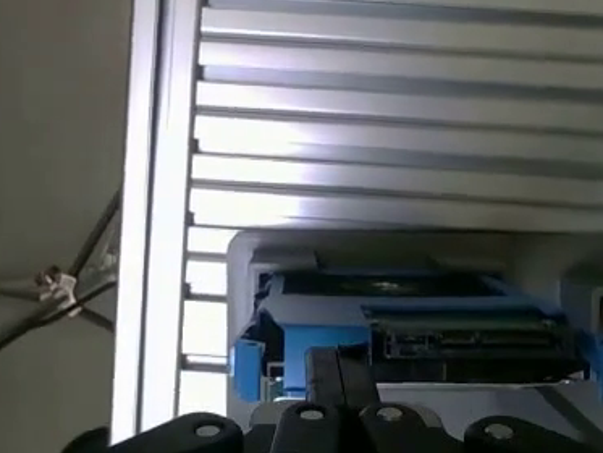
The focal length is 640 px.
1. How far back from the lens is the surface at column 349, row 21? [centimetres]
34.0 cm
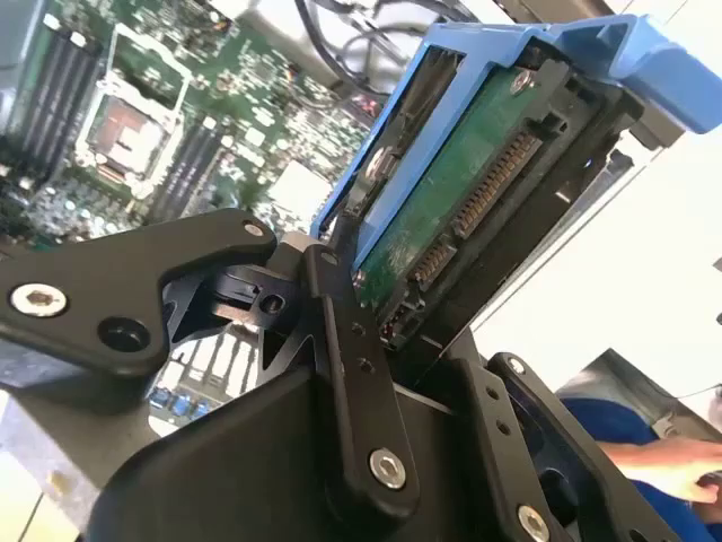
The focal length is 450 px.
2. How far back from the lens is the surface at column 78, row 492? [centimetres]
5.9 cm
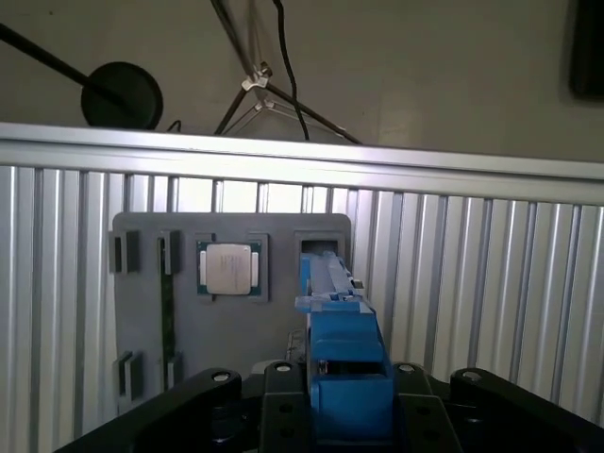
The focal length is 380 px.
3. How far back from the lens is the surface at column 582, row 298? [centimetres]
33.4 cm
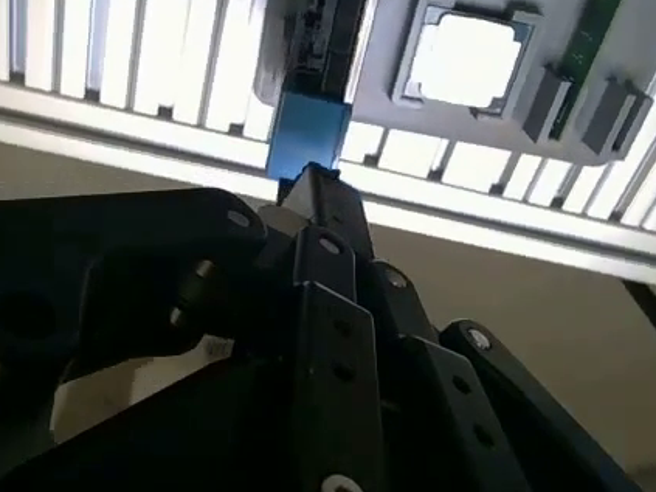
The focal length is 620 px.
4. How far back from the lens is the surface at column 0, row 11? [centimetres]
30.1 cm
